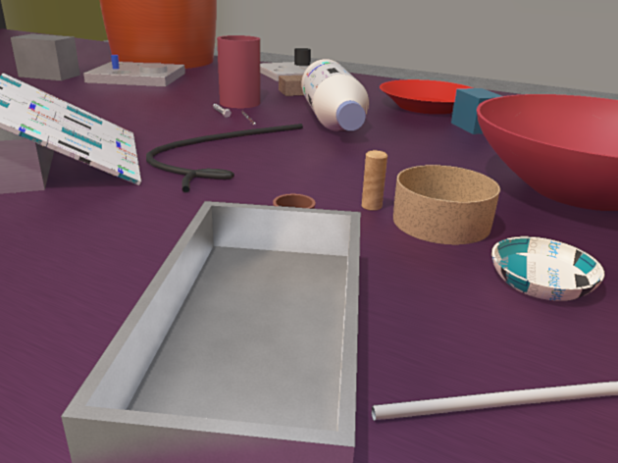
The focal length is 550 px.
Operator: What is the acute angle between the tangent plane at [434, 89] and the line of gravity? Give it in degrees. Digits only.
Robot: 54
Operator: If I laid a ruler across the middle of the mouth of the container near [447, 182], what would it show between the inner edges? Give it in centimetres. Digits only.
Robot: 7
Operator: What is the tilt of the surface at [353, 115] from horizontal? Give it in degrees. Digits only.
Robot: 90
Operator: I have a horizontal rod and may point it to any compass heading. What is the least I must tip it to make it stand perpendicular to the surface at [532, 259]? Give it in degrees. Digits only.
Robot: 90
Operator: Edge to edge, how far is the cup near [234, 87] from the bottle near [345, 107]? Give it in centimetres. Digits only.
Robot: 6
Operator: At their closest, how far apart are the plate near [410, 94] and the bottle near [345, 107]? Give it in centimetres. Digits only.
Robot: 5
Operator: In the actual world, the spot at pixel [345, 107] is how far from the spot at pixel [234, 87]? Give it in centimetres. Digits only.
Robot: 20
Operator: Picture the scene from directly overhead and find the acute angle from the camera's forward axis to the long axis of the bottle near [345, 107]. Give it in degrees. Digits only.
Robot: 9
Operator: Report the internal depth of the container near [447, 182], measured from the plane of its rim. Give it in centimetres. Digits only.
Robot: 3
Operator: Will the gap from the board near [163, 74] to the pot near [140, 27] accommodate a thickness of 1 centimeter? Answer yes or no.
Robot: yes
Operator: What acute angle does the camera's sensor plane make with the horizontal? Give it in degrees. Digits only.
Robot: 63
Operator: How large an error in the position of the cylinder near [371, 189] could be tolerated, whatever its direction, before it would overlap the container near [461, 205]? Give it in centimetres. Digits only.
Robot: 1
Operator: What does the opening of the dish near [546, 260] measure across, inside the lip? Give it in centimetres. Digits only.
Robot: 6
